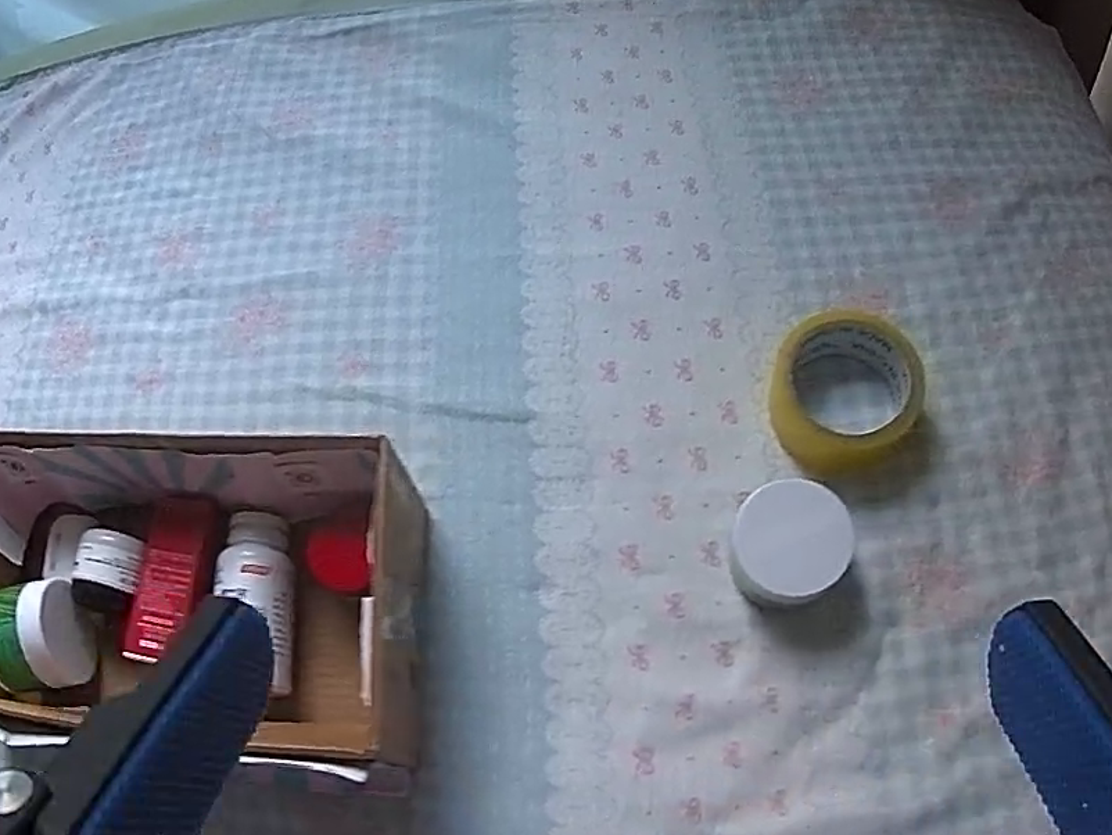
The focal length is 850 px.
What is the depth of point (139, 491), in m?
0.473
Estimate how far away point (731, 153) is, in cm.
62.7
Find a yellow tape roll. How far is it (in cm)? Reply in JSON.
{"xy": [850, 390], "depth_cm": 53.3}
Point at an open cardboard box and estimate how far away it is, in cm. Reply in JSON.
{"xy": [397, 529], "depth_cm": 42.6}
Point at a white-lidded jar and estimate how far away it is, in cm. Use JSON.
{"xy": [795, 543], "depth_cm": 44.8}
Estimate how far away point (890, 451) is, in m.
0.495
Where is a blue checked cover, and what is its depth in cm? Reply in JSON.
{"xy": [348, 279], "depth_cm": 58.2}
